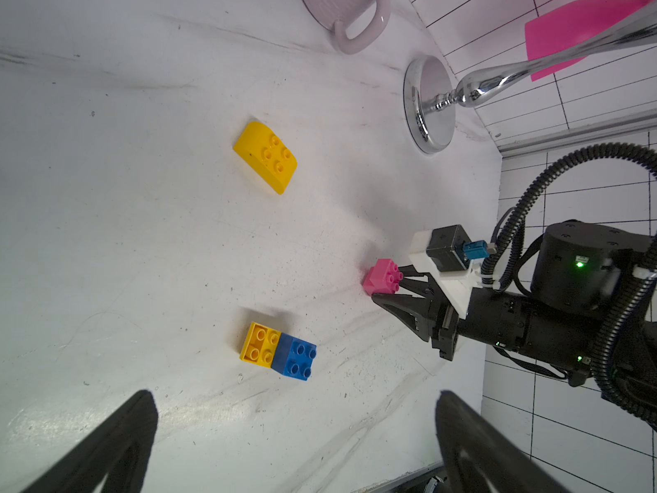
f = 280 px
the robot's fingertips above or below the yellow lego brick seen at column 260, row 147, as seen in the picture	below
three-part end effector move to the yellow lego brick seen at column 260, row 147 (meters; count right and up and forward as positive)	-0.03, +0.05, +0.21
